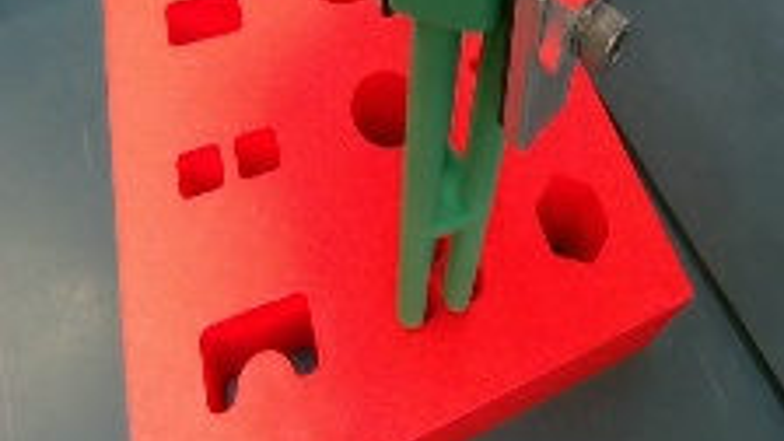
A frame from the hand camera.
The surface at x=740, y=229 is 24 mm above the table.
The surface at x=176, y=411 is 50 mm above the table.
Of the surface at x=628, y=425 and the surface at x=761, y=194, the surface at x=628, y=425 is lower.
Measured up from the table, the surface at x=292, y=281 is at 50 mm.
